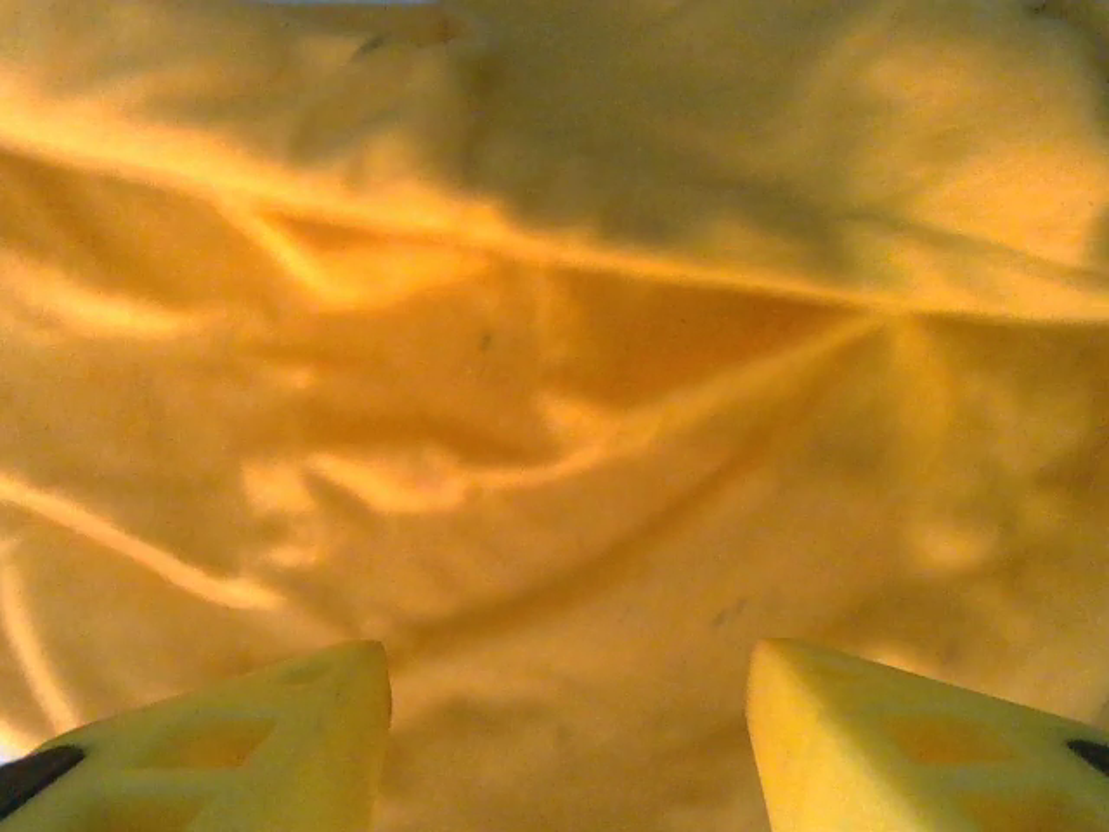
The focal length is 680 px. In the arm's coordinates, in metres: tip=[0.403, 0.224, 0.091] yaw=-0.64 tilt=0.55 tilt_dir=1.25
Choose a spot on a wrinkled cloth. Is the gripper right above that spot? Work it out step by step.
Wrinkled cloth: at (567, 351)
Where the gripper would land: (622, 581)
Gap right in the picture ≈ -0.012 m
Gap up in the picture ≈ 0.057 m
Picture right, in the arm's axes = (cos(yaw), sin(yaw)) = (cos(-0.64), sin(-0.64)) = (0.802, -0.597)
Picture up, in the arm's axes = (-sin(yaw), cos(yaw)) = (0.597, 0.802)
Move = gap right × picture right + gap up × picture up = -0.012 × (0.802, -0.597) + 0.057 × (0.597, 0.802) = (0.024, 0.053) m
New position = tip + move = (0.403, 0.224) + (0.024, 0.053) = (0.427, 0.277) m
Distance to move = √(0.024² + 0.053²) = 0.058 m
Lined up (within 0.02 m)? 0.058 ≥ 0.02, so no
